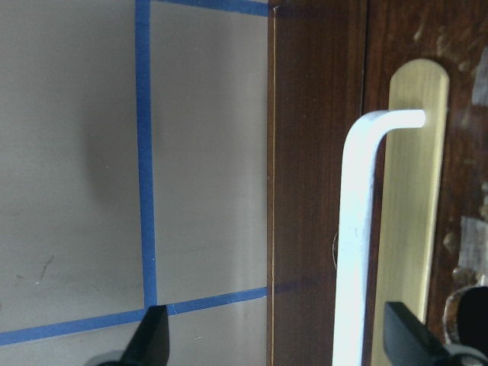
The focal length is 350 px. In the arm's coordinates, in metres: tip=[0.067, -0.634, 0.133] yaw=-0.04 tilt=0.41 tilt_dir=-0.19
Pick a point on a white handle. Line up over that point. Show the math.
White handle: pixel (367, 133)
Spot straight below the gripper: (194, 229)
Gap right in the image ~ 0.032 m
Gap up in the image ~ 0.079 m
Image right, in the arm's axes = (cos(yaw), sin(yaw)) = (cos(-0.04), sin(-0.04)) = (0.999, -0.040)
Image up, in the arm's axes = (-sin(yaw), cos(yaw)) = (0.040, 0.999)
Move = gap right * image right + gap up * image up = 0.032 * (0.999, -0.040) + 0.079 * (0.040, 0.999) = (0.035, 0.078) m
Goal = tip + move = (0.067, -0.634) + (0.035, 0.078) = (0.102, -0.556) m
Distance to move = sqrt(0.035**2 + 0.078**2) = 0.085 m
Already lined up (within 0.02 m)? 0.085 >= 0.02, so no
